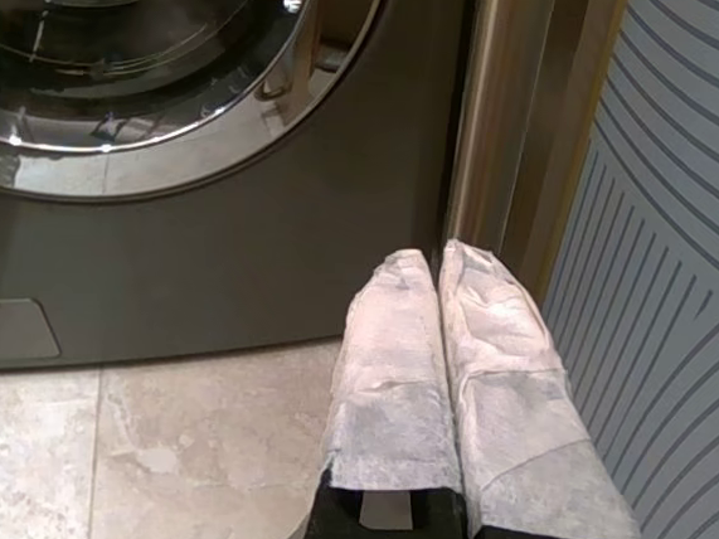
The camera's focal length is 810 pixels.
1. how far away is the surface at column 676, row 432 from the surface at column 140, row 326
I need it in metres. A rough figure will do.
0.76 metres
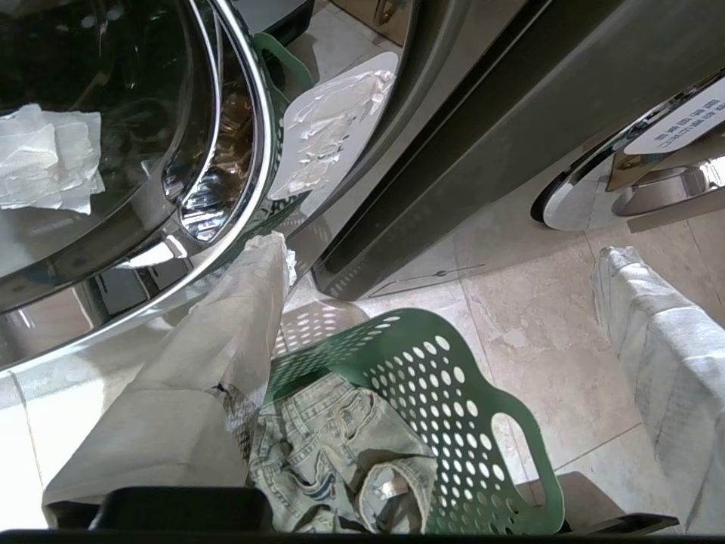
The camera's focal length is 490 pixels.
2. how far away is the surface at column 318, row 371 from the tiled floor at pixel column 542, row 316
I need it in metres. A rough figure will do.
0.51 metres
